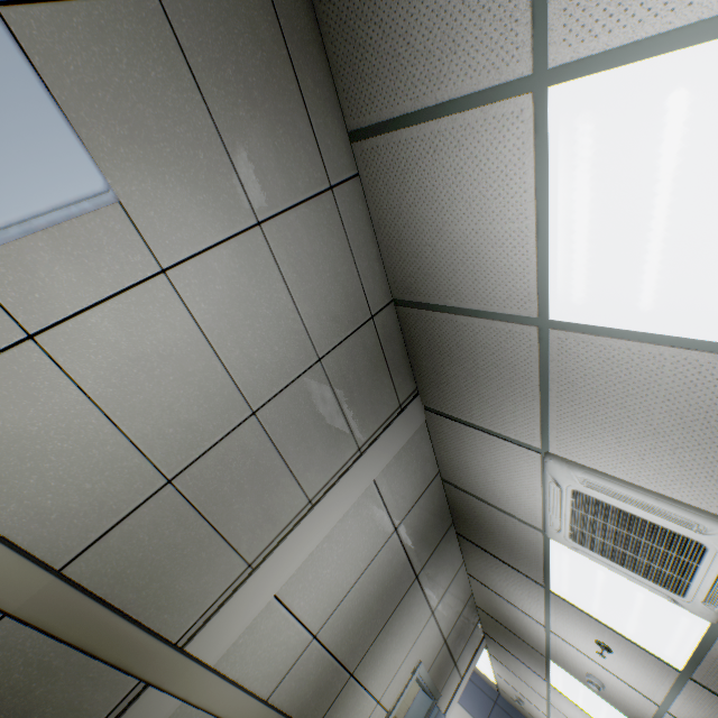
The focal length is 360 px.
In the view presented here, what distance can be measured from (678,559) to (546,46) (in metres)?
2.61

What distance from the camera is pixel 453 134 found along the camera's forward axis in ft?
5.06

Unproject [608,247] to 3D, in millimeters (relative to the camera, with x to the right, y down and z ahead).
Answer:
(976, -436, 1403)

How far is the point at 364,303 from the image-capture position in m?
2.29

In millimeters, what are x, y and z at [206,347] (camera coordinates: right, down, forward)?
(-696, -54, 1644)

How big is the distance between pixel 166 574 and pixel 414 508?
7.16ft

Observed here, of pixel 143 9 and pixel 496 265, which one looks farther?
pixel 496 265

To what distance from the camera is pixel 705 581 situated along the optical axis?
1.99 m

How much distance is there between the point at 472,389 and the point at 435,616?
339 centimetres

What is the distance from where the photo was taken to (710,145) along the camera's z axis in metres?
1.07

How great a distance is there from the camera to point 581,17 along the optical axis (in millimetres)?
1091

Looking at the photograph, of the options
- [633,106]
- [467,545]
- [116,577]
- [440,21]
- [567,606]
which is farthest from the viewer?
[467,545]

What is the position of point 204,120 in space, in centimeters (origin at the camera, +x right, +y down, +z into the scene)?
(-62, -95, 144)

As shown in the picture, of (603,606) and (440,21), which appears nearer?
(440,21)

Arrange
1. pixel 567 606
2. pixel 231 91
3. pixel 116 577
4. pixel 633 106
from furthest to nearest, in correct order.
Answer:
1. pixel 567 606
2. pixel 116 577
3. pixel 231 91
4. pixel 633 106

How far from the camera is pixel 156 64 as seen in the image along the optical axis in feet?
4.24

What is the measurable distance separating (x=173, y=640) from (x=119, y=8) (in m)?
2.70

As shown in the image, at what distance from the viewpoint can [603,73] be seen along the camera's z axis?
113 centimetres

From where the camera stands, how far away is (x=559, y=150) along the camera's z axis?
4.35ft

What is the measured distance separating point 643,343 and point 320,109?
184cm

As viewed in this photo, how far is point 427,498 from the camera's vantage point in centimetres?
348

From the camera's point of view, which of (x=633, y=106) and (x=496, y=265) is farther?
(x=496, y=265)

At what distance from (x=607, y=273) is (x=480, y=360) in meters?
0.89
